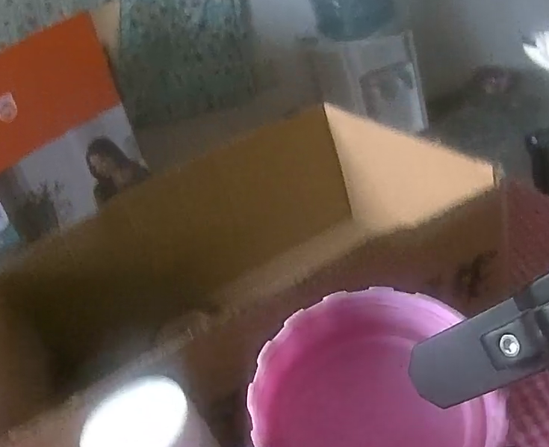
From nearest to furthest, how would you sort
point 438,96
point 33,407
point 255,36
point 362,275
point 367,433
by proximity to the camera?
1. point 367,433
2. point 362,275
3. point 33,407
4. point 255,36
5. point 438,96

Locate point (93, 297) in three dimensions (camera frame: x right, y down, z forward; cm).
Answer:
(-14.1, 5.2, 41.6)

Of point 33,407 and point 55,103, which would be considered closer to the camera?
point 33,407

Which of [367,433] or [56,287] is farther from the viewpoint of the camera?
[56,287]

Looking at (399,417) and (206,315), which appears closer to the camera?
(399,417)

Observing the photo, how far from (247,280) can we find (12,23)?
1381 millimetres

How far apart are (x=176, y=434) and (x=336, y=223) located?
1.026 feet

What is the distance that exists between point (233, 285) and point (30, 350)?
0.170m

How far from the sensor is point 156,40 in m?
1.594

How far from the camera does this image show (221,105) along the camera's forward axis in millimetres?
1727

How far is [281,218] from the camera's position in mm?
458

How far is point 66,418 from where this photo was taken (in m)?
0.214

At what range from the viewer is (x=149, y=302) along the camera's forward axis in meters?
0.435

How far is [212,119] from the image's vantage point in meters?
1.732

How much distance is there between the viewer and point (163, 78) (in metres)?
1.643

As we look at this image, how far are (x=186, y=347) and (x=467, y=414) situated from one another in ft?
0.411

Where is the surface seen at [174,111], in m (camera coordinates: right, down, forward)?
(-0.312, -0.346, 1.686)

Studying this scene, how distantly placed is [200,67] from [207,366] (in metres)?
1.546

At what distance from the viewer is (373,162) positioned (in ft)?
1.320

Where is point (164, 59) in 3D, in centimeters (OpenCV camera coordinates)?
(-34.0, -49.7, 162.3)

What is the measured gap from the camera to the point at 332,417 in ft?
0.484

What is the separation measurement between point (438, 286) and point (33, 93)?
0.895 metres

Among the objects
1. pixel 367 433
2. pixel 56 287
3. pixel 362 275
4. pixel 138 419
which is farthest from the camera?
pixel 56 287
